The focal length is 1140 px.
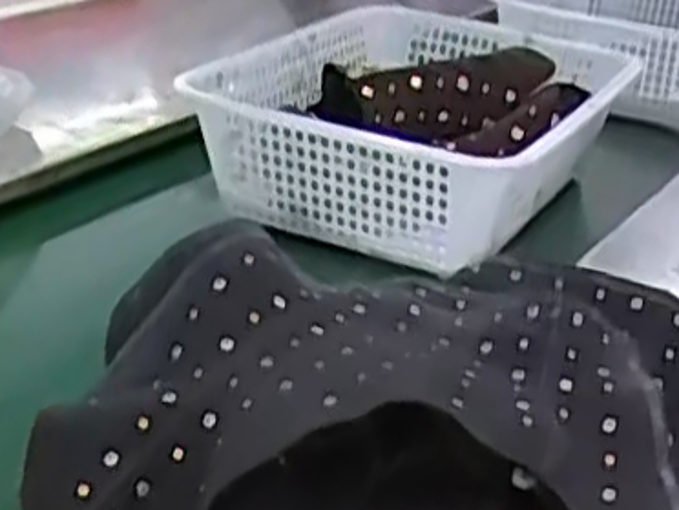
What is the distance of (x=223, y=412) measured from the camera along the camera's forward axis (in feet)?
1.879

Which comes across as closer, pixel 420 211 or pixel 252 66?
pixel 420 211

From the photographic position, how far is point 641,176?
4.119ft

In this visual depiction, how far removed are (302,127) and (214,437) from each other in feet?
1.062

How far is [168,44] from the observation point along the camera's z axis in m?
1.486

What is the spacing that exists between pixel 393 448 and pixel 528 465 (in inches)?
2.56

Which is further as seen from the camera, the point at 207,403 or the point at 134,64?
the point at 134,64

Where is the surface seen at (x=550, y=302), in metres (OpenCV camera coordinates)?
(0.120, 0.027, 0.647)

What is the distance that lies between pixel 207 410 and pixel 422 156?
283mm

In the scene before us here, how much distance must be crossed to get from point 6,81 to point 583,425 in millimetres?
642

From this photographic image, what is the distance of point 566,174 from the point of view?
1027mm

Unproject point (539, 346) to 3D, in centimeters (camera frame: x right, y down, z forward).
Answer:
(11.1, 5.1, 62.8)

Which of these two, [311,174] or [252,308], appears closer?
[252,308]

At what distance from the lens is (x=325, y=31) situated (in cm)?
105.1

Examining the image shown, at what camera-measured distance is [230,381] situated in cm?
58.3

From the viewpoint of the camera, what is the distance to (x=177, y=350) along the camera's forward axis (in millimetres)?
627

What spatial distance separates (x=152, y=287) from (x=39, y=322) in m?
0.337

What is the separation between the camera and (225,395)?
579mm

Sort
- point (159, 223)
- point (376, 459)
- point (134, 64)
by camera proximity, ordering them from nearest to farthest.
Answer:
point (376, 459) → point (159, 223) → point (134, 64)

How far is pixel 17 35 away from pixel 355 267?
0.856m

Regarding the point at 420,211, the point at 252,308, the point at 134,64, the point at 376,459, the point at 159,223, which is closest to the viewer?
the point at 376,459

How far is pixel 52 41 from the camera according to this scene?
5.093ft

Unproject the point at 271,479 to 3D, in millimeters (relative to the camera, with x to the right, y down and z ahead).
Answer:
(-34, 111, 565)
